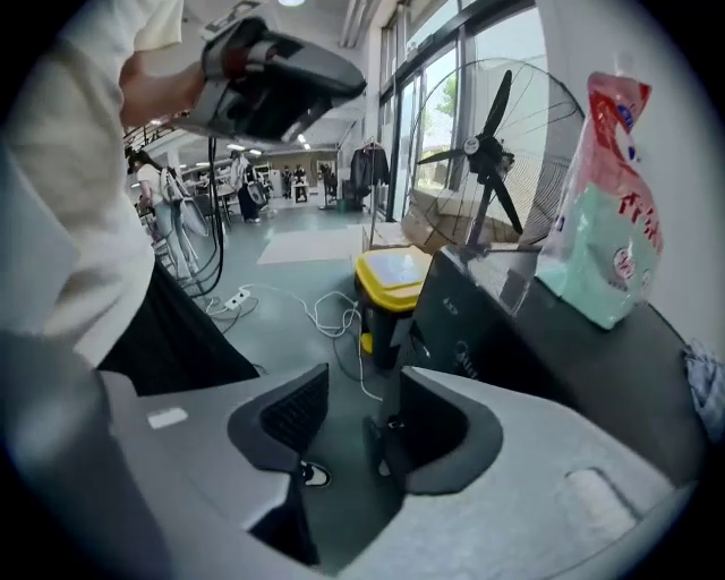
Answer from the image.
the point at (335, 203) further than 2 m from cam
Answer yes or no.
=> Yes
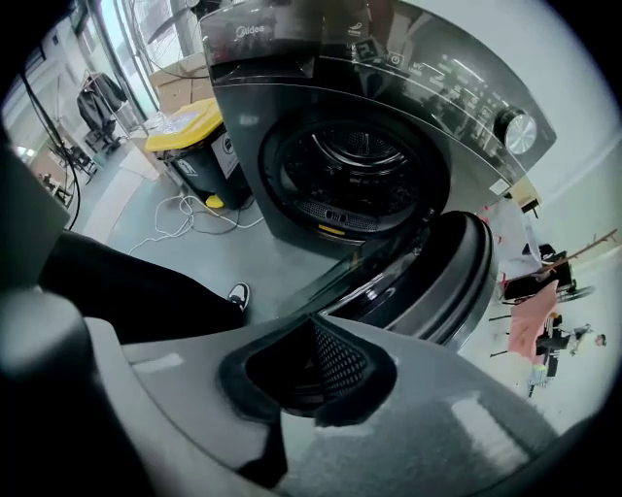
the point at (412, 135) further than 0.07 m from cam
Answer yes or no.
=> Yes
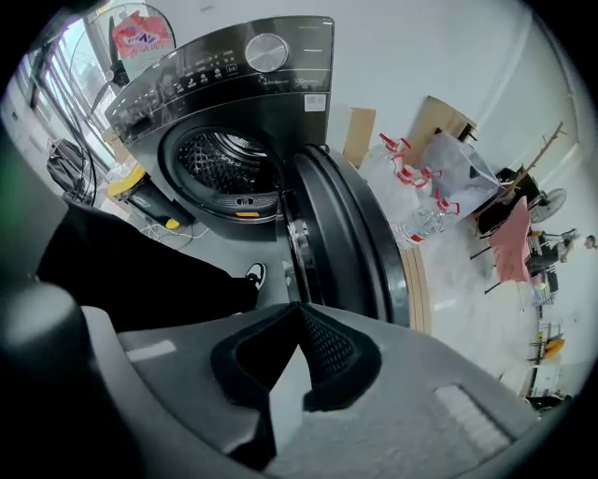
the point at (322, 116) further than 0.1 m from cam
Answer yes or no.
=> Yes
